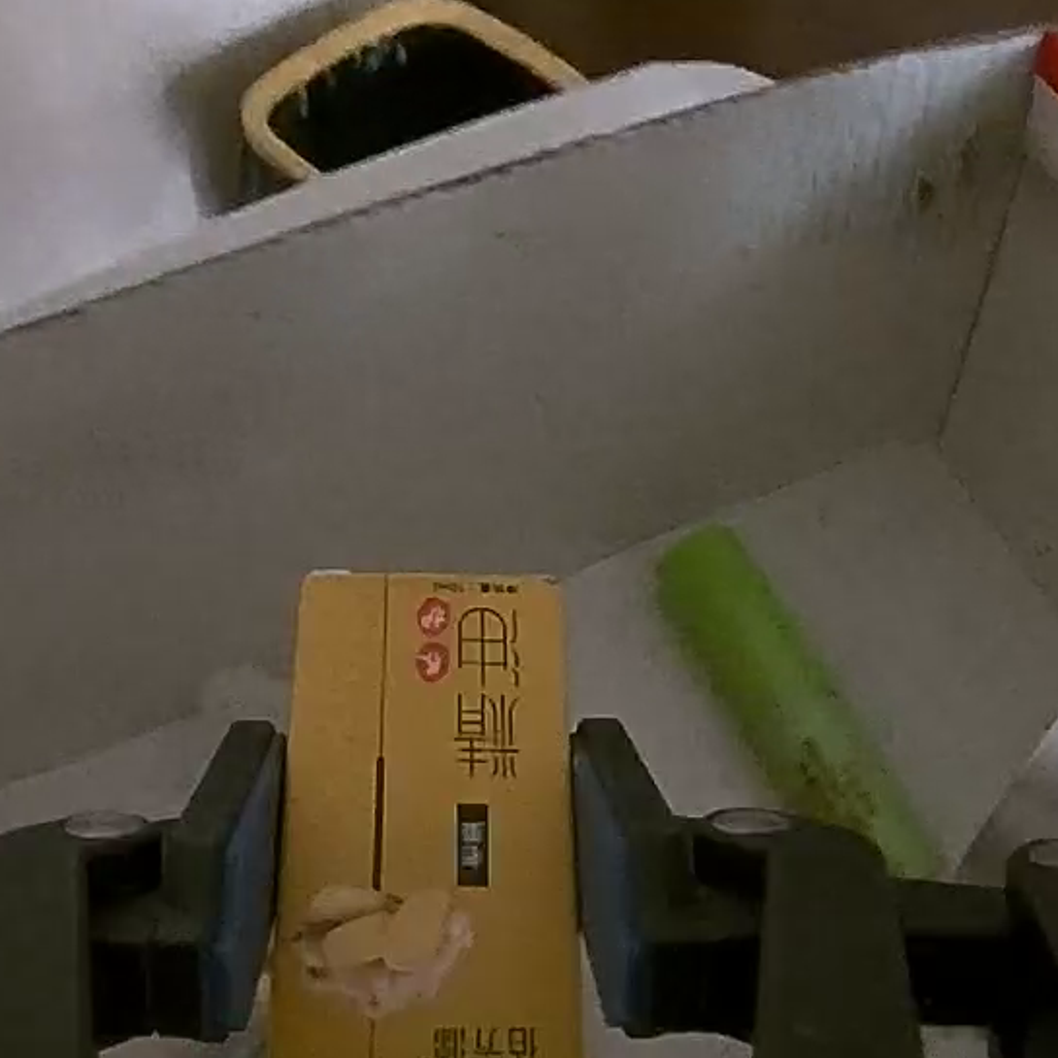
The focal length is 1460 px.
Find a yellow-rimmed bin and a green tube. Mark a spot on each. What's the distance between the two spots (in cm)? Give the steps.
Yellow-rimmed bin: pixel (383, 88), depth ≈ 120.0 cm
Green tube: pixel (791, 699), depth ≈ 25.7 cm
Difference in the image plane ≈ 33.7 cm
Depth difference = 120.0 - 25.7 = 94.3 cm
Straight-line distance = √(difference in the image plane² + depth difference²) = √(33.7² + 94.3²) = 100.1 cm
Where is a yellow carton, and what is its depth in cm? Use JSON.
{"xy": [431, 826], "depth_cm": 13.9}
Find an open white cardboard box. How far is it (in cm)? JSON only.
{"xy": [247, 360], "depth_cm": 21.2}
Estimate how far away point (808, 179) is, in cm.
23.3
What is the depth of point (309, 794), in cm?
14.1
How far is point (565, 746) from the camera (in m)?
0.14
